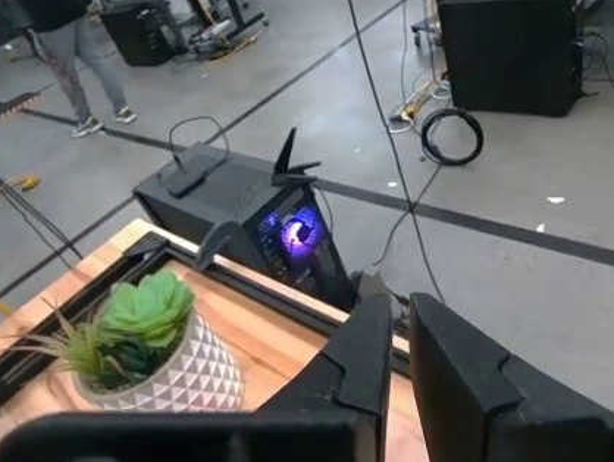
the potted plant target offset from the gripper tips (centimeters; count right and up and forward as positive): (-20.7, -20.9, 27.7)
